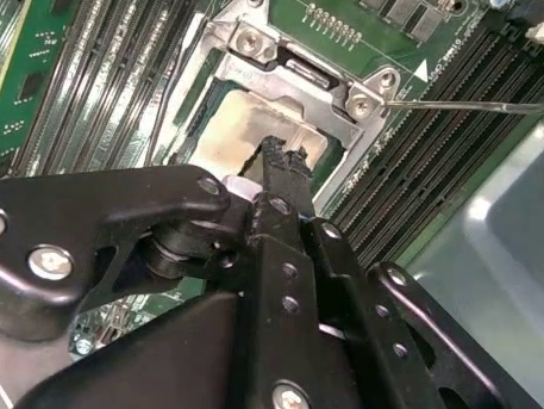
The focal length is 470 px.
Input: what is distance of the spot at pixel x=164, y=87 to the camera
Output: About 0.167 m
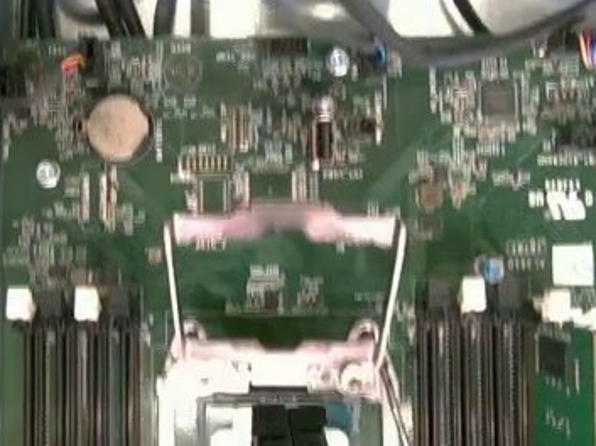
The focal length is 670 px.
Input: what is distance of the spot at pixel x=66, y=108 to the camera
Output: About 0.212 m
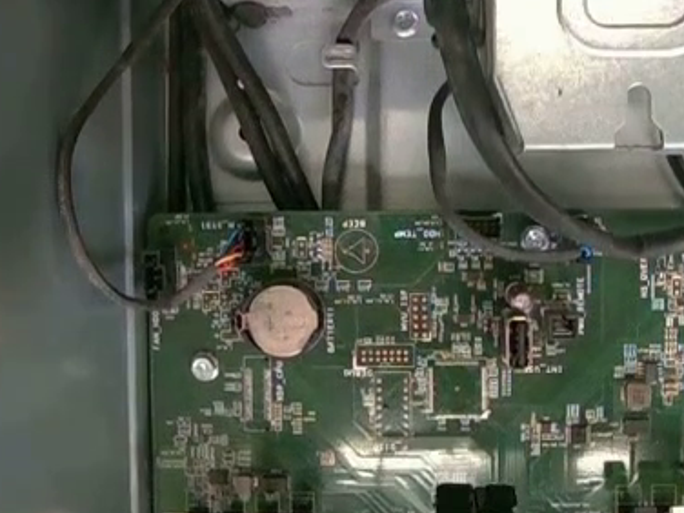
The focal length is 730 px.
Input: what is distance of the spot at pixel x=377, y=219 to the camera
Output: About 0.205 m
